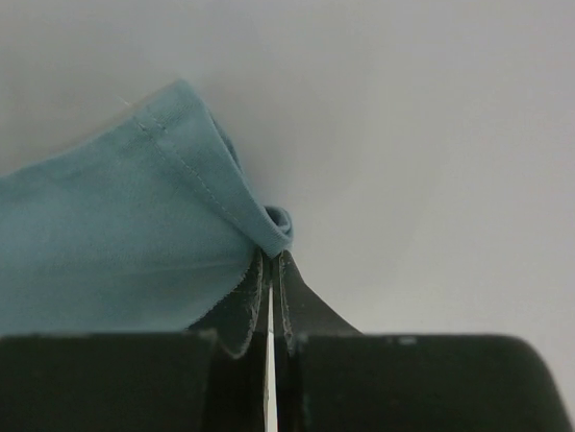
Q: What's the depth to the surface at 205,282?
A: About 0.168 metres.
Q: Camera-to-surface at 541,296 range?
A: It's roughly 0.209 metres from the lens.
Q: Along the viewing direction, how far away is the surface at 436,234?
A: Approximately 0.186 metres.
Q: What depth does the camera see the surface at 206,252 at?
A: The camera is 0.164 metres from the surface at 206,252.
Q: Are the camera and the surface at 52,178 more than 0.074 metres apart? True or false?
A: True
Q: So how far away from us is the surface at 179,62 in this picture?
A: Depth: 0.138 metres.
